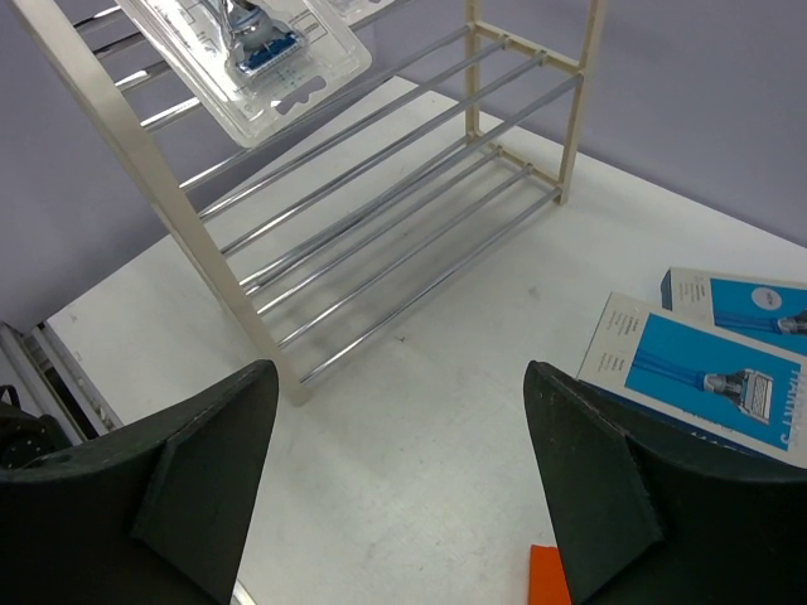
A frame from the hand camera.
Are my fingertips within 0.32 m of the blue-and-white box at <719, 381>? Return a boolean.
false
